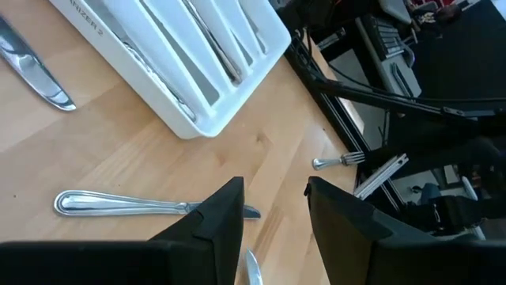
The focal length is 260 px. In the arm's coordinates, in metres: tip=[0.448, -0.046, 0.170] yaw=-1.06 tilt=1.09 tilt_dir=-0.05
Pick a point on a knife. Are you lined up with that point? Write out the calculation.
Knife: pixel (16, 51)
Spot straight below the gripper: (124, 235)
Gap right in the image: about -0.115 m
Gap up in the image: about 0.124 m
Image right, in the arm's axes = (cos(yaw), sin(yaw)) = (cos(-1.06), sin(-1.06)) = (0.489, -0.872)
Image up, in the arm's axes = (-sin(yaw), cos(yaw)) = (0.872, 0.489)
Move = gap right * image right + gap up * image up = -0.115 * (0.489, -0.872) + 0.124 * (0.872, 0.489) = (0.052, 0.161) m
Target = tip + move = (0.448, -0.046) + (0.052, 0.161) = (0.500, 0.115) m
Length of the move = sqrt(0.052^2 + 0.161^2) = 0.169 m
Lined up (within 0.02 m)? 0.169 >= 0.02, so no
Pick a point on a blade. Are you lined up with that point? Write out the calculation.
Blade: pixel (251, 264)
Spot straight below the gripper: (124, 235)
Gap right in the image: about 0.144 m
Gap up in the image: about -0.017 m
Image right, in the arm's axes = (cos(yaw), sin(yaw)) = (cos(-1.06), sin(-1.06)) = (0.489, -0.872)
Image up, in the arm's axes = (-sin(yaw), cos(yaw)) = (0.872, 0.489)
Move = gap right * image right + gap up * image up = 0.144 * (0.489, -0.872) + (-0.017) * (0.872, 0.489) = (0.056, -0.134) m
Target = tip + move = (0.448, -0.046) + (0.056, -0.134) = (0.504, -0.180) m
Length of the move = sqrt(0.056^2 + (-0.134)^2) = 0.145 m
Lined up (within 0.02 m)? 0.145 >= 0.02, so no
